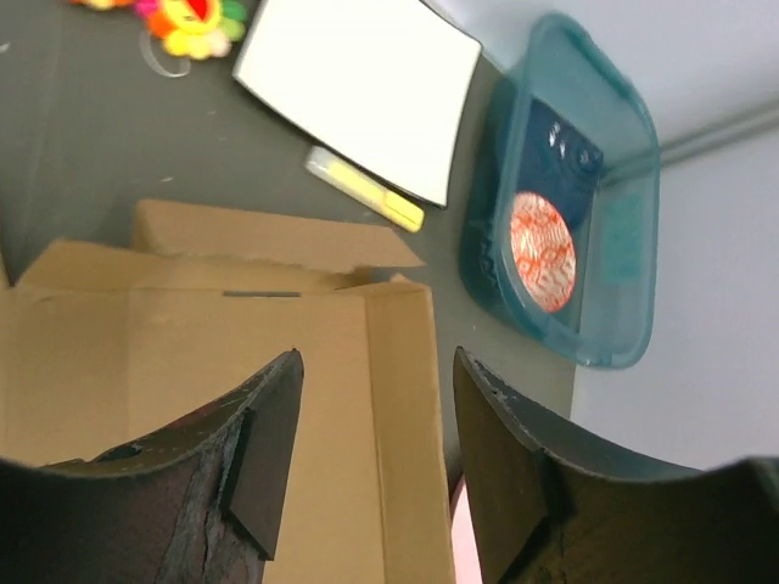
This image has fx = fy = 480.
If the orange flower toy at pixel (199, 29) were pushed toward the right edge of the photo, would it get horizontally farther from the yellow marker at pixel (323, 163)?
no
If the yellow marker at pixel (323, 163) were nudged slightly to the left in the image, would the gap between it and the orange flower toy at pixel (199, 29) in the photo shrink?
yes
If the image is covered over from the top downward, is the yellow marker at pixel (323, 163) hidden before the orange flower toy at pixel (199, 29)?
no
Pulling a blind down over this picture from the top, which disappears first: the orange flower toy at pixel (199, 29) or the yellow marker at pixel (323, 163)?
the orange flower toy
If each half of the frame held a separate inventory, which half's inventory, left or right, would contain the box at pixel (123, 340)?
left
